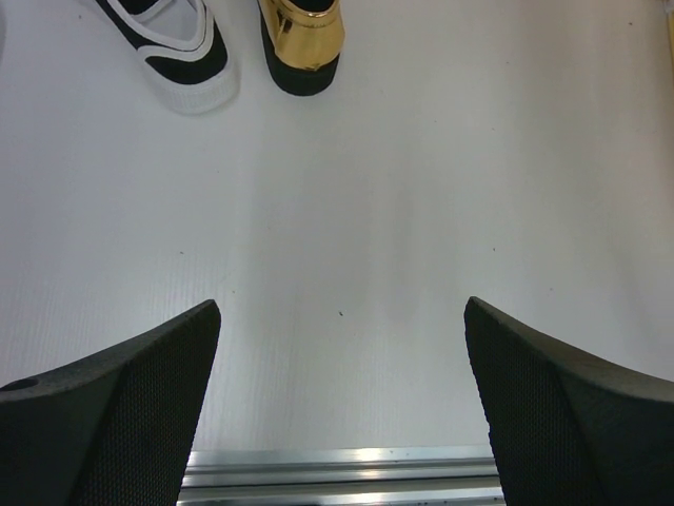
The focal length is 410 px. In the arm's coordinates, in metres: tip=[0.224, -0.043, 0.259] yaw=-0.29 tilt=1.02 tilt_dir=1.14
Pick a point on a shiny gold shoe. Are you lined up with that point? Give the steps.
Shiny gold shoe: pixel (302, 31)
Going straight down, the gripper lands at: (281, 307)
Offset right in the picture ≈ 0.007 m
Offset up in the picture ≈ 0.231 m
Picture right, in the arm's axes = (cos(yaw), sin(yaw)) = (cos(-0.29), sin(-0.29)) = (0.958, -0.286)
Picture up, in the arm's axes = (-sin(yaw), cos(yaw)) = (0.286, 0.958)
Move = offset right · picture right + offset up · picture up = 0.007 · (0.958, -0.286) + 0.231 · (0.286, 0.958) = (0.073, 0.219) m
New position = tip + move = (0.224, -0.043) + (0.073, 0.219) = (0.297, 0.176) m
Length of the move = √(0.073² + 0.219²) = 0.231 m
Lined up (within 0.02 m)? 0.231 ≥ 0.02, so no
